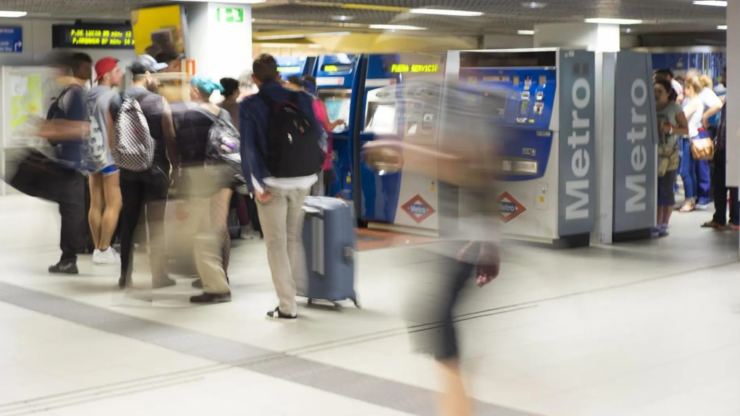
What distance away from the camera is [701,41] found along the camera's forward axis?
22531 mm

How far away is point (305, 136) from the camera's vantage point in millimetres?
6273

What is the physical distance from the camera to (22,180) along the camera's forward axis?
303 inches

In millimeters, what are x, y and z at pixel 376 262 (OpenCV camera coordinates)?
(62, 500, 9000)

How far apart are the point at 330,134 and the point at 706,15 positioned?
7123mm

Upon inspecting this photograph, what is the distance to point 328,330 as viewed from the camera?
6320mm

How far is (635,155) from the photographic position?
10.1m

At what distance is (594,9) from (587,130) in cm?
339

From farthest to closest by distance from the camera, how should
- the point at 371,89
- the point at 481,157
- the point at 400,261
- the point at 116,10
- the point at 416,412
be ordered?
1. the point at 116,10
2. the point at 371,89
3. the point at 400,261
4. the point at 416,412
5. the point at 481,157

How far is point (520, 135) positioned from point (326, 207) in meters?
3.34

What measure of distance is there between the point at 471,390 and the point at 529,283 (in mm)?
3081

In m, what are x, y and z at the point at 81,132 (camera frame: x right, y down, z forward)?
(-2.33, -0.61, 7.95)

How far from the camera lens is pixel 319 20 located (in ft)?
51.0

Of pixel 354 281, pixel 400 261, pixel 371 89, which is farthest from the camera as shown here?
pixel 371 89

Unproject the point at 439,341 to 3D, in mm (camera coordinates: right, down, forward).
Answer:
(283, 542, 3973)

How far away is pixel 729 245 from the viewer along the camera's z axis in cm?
990

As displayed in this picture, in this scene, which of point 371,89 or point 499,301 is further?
point 371,89

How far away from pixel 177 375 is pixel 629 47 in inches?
793

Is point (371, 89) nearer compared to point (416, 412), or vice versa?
point (416, 412)

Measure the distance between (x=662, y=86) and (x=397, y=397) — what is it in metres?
6.58

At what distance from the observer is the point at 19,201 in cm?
1541

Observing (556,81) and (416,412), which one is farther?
(556,81)

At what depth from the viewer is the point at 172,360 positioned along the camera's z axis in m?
5.63
